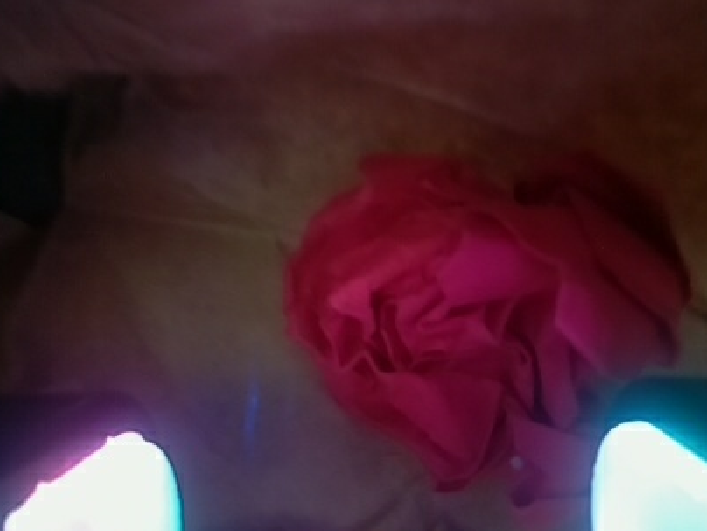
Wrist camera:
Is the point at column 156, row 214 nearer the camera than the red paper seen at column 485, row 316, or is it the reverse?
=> The red paper seen at column 485, row 316 is the nearer one.
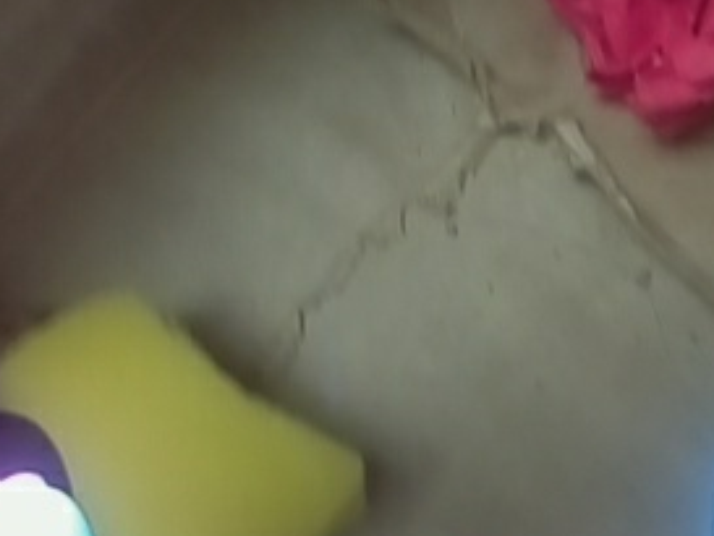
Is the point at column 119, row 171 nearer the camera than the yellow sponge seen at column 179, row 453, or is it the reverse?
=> The yellow sponge seen at column 179, row 453 is the nearer one.
